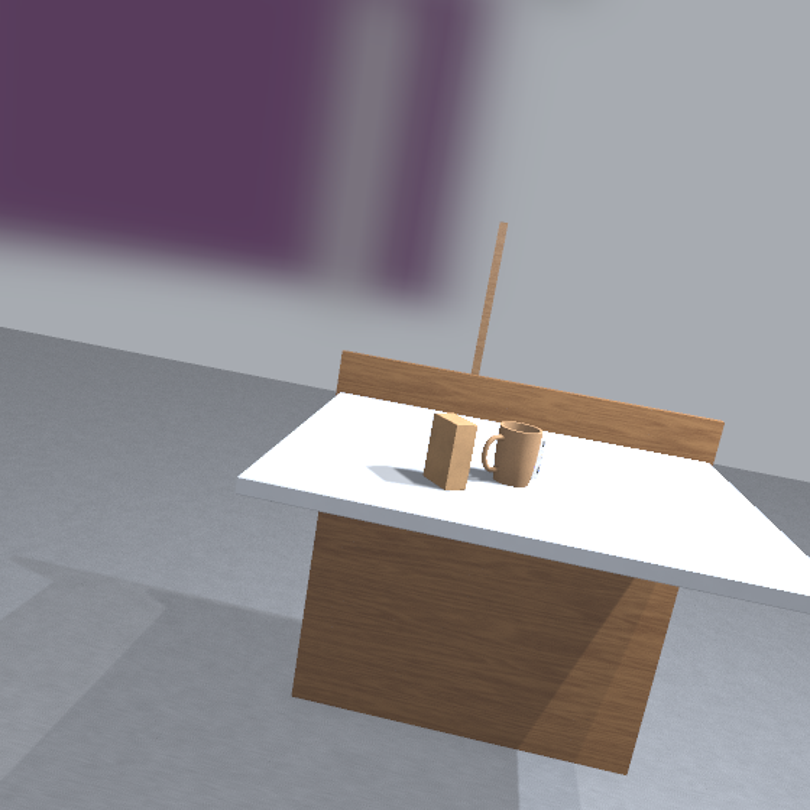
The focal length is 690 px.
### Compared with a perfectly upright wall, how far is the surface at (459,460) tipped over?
roughly 1°

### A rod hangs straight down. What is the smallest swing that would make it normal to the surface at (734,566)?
roughly 0°

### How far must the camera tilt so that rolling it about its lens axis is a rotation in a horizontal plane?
roughly 77°

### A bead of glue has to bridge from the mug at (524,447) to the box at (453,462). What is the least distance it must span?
roughly 4.5cm

